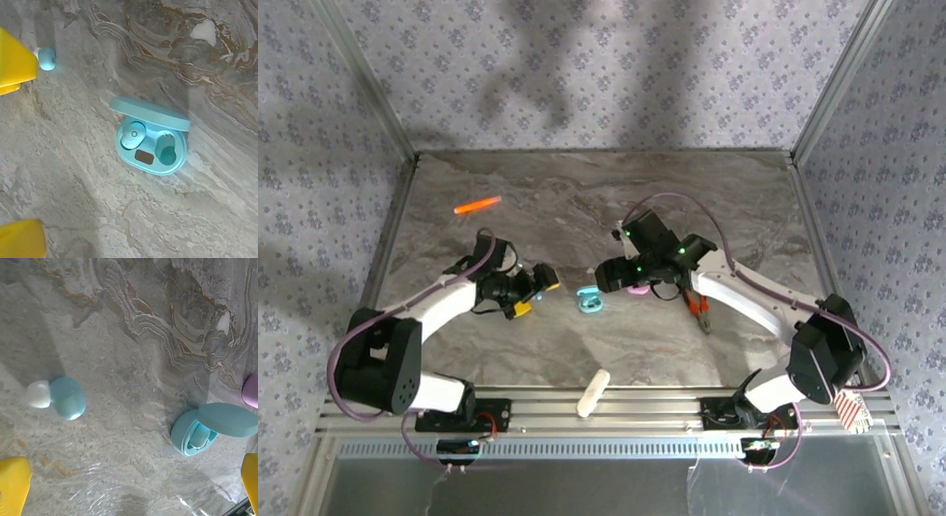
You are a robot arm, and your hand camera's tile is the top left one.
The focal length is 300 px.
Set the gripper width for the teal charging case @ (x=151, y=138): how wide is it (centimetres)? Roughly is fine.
Around 6 cm.
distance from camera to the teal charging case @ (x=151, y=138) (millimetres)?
Around 226 mm.
